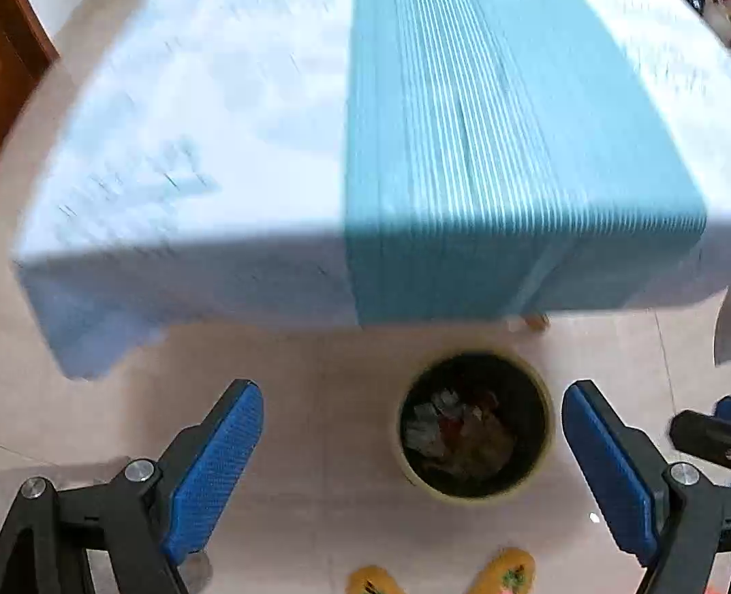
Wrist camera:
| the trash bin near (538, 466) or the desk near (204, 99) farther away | the trash bin |
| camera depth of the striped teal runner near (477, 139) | 223 millimetres |
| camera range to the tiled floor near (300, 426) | 803 millimetres |
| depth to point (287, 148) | 227 millimetres |
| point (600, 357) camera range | 792 millimetres |
